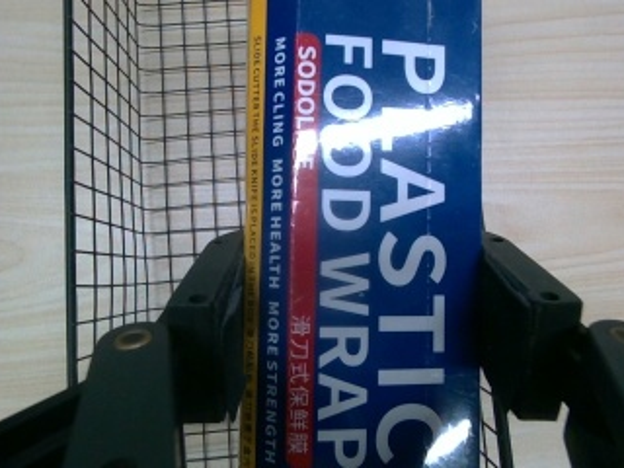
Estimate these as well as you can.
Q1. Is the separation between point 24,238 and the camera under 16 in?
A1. Yes.

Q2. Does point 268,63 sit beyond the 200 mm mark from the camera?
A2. No.

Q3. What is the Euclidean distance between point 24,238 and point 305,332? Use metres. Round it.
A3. 0.21 m.

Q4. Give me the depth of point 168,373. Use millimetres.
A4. 61 mm.

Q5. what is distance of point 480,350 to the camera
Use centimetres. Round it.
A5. 9 cm.

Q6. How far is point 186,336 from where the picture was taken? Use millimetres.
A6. 71 mm.

